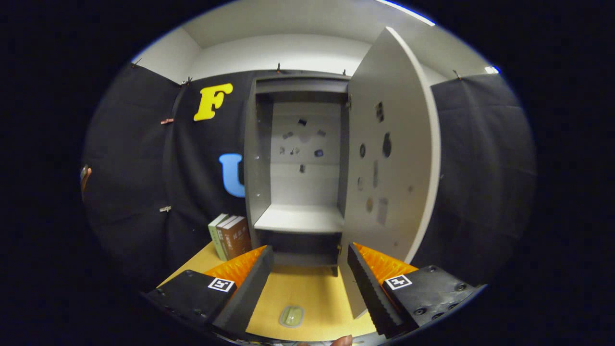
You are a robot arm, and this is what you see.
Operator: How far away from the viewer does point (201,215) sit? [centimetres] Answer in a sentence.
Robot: It's roughly 83.3 cm from the lens.
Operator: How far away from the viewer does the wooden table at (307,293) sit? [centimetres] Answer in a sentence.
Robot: It's roughly 47.5 cm from the lens.
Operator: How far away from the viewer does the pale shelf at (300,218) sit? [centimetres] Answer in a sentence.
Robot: It's roughly 61.2 cm from the lens.
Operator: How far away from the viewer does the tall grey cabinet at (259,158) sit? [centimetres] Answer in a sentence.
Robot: It's roughly 58.8 cm from the lens.
